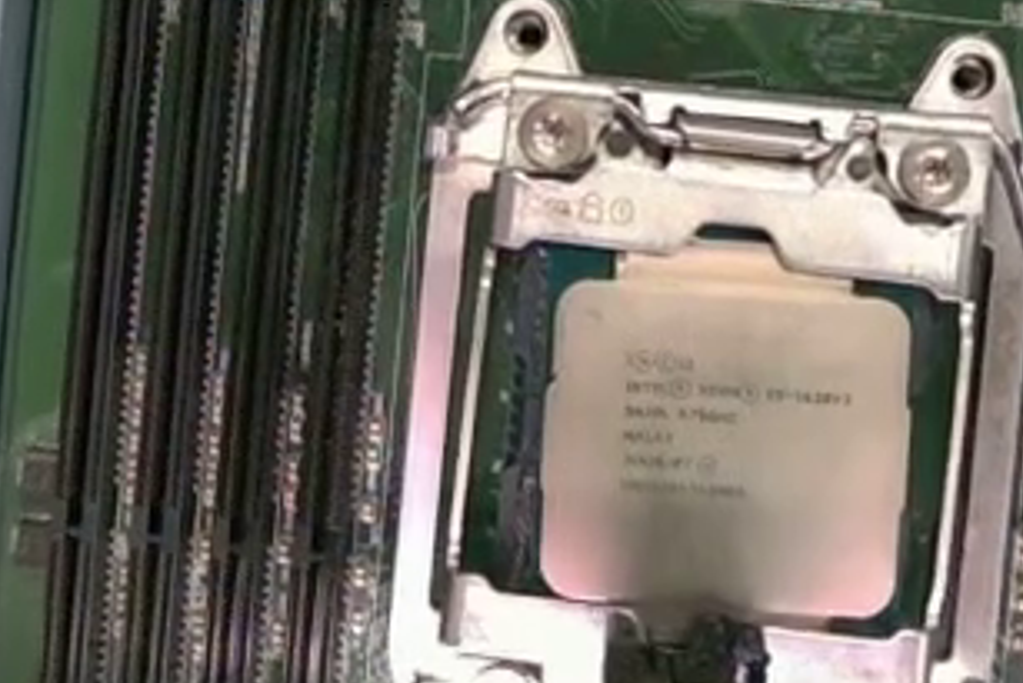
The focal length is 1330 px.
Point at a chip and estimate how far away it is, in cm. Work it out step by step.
Pixel: (724, 428)
Edges: (546, 417), (907, 452)
Apparent size = √((907 − 546)² + (452 − 417)²) = 363 px
Physical size ≈ 4.4 cm
Depth = focal length × physical size / apparent size = 1330 × 4.4 / 363 = 16.1 cm
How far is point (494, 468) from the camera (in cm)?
16.5
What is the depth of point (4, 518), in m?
0.17
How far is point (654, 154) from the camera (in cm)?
16.5
